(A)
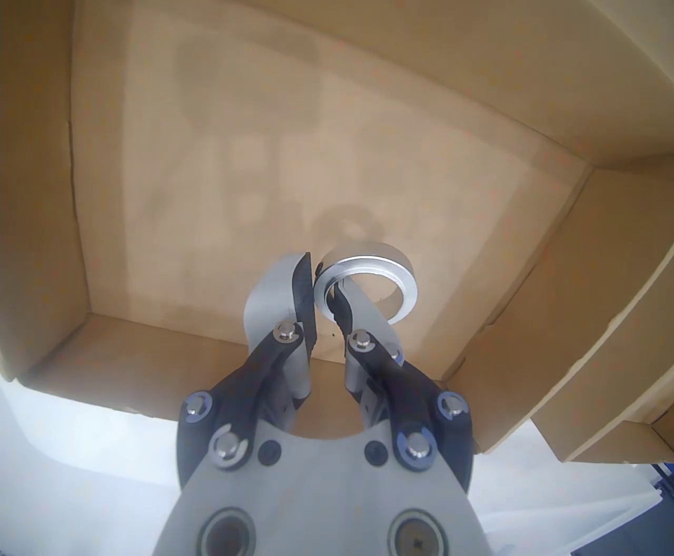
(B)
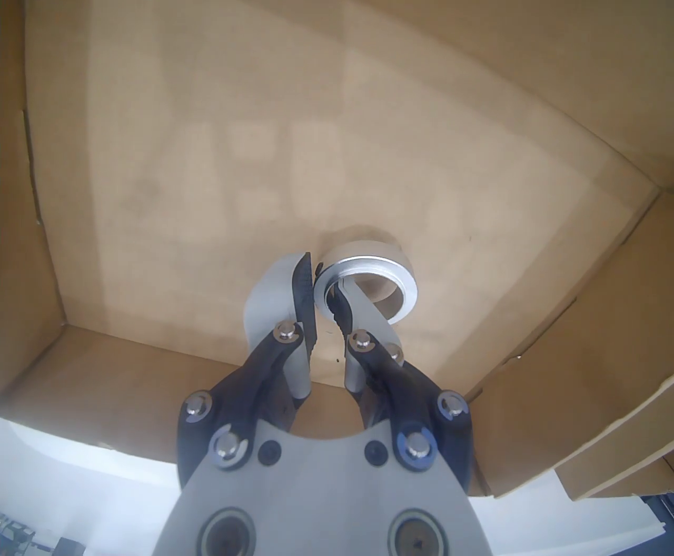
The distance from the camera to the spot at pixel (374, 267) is 11.0 cm.
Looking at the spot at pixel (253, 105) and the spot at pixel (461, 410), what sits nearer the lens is the spot at pixel (461, 410).
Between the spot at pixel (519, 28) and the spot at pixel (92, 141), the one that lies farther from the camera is the spot at pixel (92, 141).
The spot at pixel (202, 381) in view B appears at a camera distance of 16.1 cm.
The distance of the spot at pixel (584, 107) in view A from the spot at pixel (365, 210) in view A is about 11.8 cm.
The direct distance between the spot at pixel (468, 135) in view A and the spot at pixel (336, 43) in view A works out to 8.6 cm.
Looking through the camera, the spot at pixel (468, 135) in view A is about 14.0 cm away.
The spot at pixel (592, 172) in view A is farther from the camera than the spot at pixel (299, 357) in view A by 5.6 cm.
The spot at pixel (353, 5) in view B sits 8.4 cm from the camera.
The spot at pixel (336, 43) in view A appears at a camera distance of 11.8 cm.
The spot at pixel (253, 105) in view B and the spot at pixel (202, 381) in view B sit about 15.8 cm from each other.
